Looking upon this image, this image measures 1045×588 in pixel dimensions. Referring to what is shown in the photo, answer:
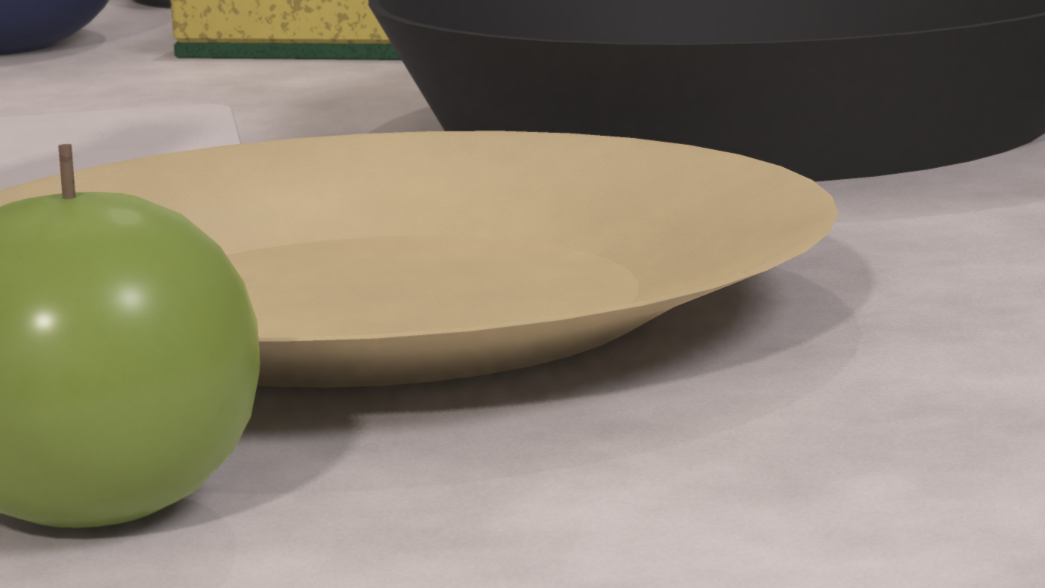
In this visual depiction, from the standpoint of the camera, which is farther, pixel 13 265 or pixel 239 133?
pixel 239 133

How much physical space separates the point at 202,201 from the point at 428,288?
93 mm

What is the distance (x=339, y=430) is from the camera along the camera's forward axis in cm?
61.9

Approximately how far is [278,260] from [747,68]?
0.15 metres

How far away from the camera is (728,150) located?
83.6 cm

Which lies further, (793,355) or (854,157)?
(854,157)

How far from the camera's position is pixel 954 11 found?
99.9 cm

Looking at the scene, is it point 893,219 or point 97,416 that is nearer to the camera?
point 97,416

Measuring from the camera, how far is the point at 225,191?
786 mm

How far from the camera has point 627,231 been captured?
0.75 metres

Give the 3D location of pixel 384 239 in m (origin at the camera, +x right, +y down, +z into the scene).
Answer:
(-0.036, -0.014, 0.770)

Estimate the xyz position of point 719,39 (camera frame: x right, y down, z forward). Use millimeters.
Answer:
(69, -89, 1028)

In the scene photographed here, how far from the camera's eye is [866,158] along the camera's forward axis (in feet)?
2.76

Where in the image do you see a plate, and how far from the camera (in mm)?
(467, 242), 763 mm

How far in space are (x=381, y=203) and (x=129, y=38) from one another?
1.315 feet

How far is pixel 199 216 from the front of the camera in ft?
2.54

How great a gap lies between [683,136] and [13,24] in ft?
1.21

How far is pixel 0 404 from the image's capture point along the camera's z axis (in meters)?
0.53
